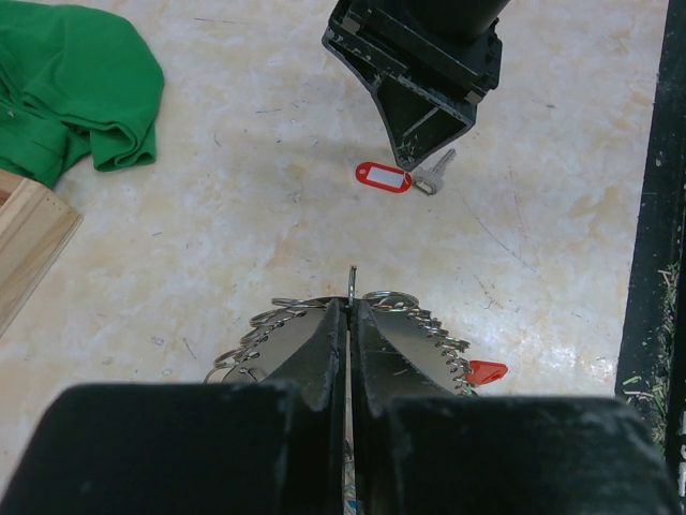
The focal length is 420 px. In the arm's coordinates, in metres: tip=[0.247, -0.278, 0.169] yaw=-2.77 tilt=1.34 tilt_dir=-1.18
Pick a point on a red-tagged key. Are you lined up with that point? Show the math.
Red-tagged key: pixel (487, 372)
Where the gripper would land if lowered straight down: (377, 387)
Gap right in the image ≈ 0.071 m
Gap up in the image ≈ 0.007 m
Image right, in the arm's axes = (cos(yaw), sin(yaw)) = (cos(-2.77), sin(-2.77)) = (-0.932, -0.363)
Image up, in the arm's axes = (-sin(yaw), cos(yaw)) = (0.363, -0.932)
Move = gap right × image right + gap up × image up = 0.071 × (-0.932, -0.363) + 0.007 × (0.363, -0.932) = (-0.064, -0.032) m
New position = tip + move = (0.247, -0.278) + (-0.064, -0.032) = (0.183, -0.310) m
Distance to move = √((-0.064)² + (-0.032)²) = 0.072 m
Lined up (within 0.02 m)? 0.072 ≥ 0.02, so no
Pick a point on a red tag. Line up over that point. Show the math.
Red tag: pixel (372, 174)
Where the gripper would land if lowered straight down: (377, 387)
Gap right in the image ≈ 0.001 m
Gap up in the image ≈ 0.176 m
Image right, in the arm's axes = (cos(yaw), sin(yaw)) = (cos(-2.77), sin(-2.77)) = (-0.932, -0.363)
Image up, in the arm's axes = (-sin(yaw), cos(yaw)) = (0.363, -0.932)
Move = gap right × image right + gap up × image up = 0.001 × (-0.932, -0.363) + 0.176 × (0.363, -0.932) = (0.063, -0.164) m
New position = tip + move = (0.247, -0.278) + (0.063, -0.164) = (0.310, -0.442) m
Distance to move = √(0.063² + (-0.164)²) = 0.176 m
Lined up to begin with (within 0.02 m)? 0.176 ≥ 0.02, so no
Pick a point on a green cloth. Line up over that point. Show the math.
Green cloth: pixel (81, 81)
Where the gripper would land if lowered straight down: (377, 387)
Gap right in the image ≈ -0.266 m
Gap up in the image ≈ 0.273 m
Image right, in the arm's axes = (cos(yaw), sin(yaw)) = (cos(-2.77), sin(-2.77)) = (-0.932, -0.363)
Image up, in the arm's axes = (-sin(yaw), cos(yaw)) = (0.363, -0.932)
Move = gap right × image right + gap up × image up = -0.266 × (-0.932, -0.363) + 0.273 × (0.363, -0.932) = (0.347, -0.158) m
New position = tip + move = (0.247, -0.278) + (0.347, -0.158) = (0.594, -0.436) m
Distance to move = √(0.347² + (-0.158)²) = 0.381 m
Lined up to begin with (within 0.02 m)? 0.381 ≥ 0.02, so no
